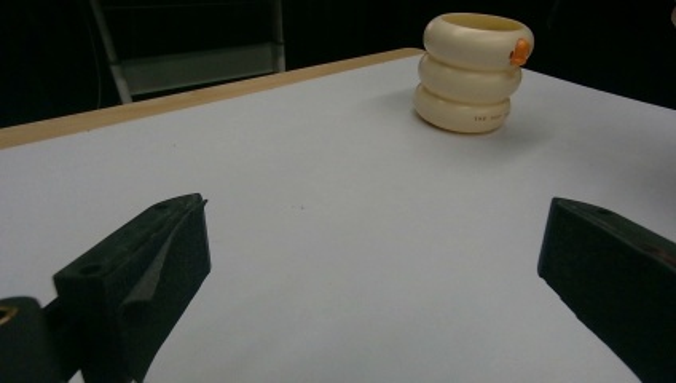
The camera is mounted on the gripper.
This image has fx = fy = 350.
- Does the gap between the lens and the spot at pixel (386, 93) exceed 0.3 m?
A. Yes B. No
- A. Yes
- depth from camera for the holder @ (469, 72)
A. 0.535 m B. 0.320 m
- B. 0.320 m
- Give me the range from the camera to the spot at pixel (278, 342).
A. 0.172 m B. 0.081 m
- A. 0.172 m
